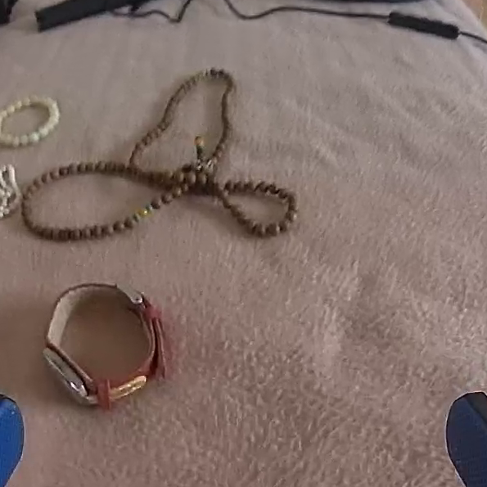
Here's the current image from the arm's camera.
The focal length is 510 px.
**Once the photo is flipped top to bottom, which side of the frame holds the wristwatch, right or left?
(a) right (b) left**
b

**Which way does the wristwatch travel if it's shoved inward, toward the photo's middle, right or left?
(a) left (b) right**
b

